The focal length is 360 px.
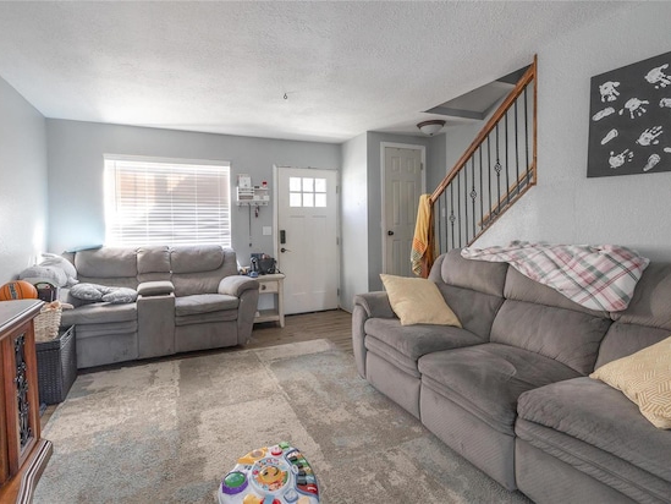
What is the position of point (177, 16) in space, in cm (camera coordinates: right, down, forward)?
(-89, -133, 198)

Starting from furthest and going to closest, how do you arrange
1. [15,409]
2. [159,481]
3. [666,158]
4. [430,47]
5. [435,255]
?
[435,255], [430,47], [666,158], [159,481], [15,409]

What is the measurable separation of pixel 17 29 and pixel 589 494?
364 cm

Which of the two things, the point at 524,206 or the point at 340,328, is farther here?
the point at 340,328

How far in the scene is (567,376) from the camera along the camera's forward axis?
183 centimetres

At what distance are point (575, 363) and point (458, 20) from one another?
79.9 inches

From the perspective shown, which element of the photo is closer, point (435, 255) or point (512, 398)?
point (512, 398)

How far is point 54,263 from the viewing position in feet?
10.5

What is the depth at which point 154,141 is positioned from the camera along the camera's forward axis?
13.5 feet

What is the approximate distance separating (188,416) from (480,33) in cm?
307

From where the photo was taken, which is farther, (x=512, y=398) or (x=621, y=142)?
(x=621, y=142)

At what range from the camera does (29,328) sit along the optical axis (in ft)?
5.05

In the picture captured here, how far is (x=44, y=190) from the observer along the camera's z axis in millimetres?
3555

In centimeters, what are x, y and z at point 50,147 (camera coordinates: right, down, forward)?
(-304, -111, 366)

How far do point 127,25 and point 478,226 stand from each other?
3287 millimetres

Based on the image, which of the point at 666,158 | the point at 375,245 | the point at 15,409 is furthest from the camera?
the point at 375,245

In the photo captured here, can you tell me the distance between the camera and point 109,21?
6.53 feet

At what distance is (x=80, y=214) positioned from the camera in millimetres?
3810

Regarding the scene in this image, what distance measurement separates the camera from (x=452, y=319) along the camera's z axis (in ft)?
8.54

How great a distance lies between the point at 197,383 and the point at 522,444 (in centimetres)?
221

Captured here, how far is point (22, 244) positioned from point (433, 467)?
3595 millimetres

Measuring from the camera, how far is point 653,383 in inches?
53.7

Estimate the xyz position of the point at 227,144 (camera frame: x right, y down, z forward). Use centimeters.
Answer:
(-138, -136, 450)
